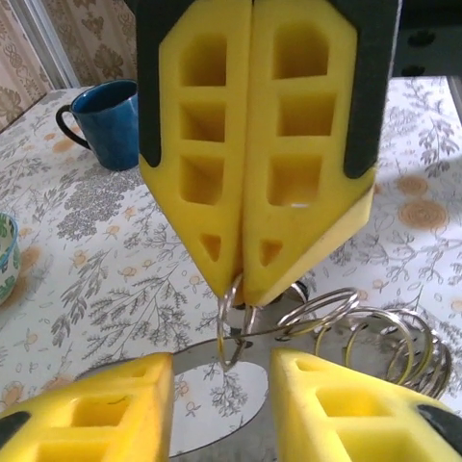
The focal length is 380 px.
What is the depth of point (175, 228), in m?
0.086
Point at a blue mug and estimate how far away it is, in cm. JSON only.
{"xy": [106, 113], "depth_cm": 42.3}
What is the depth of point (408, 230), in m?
0.320
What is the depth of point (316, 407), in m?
0.065
